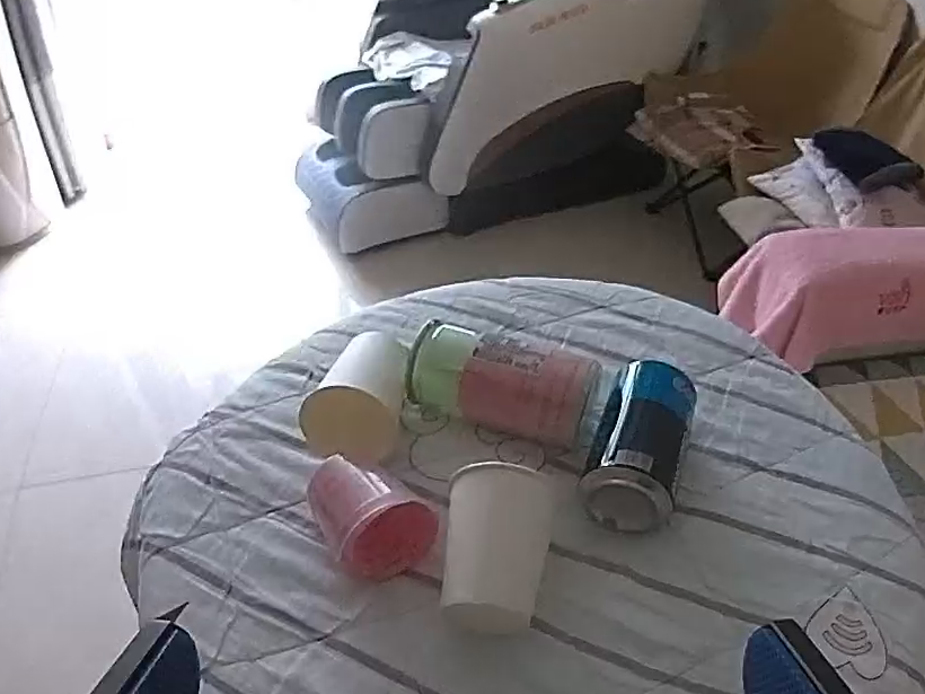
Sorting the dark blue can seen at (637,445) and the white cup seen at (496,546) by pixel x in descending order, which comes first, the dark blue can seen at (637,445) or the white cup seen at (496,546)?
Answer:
The dark blue can
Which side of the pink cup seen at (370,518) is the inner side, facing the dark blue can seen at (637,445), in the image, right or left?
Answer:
Right
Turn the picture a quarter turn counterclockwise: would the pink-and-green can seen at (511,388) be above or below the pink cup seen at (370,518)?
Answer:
Above
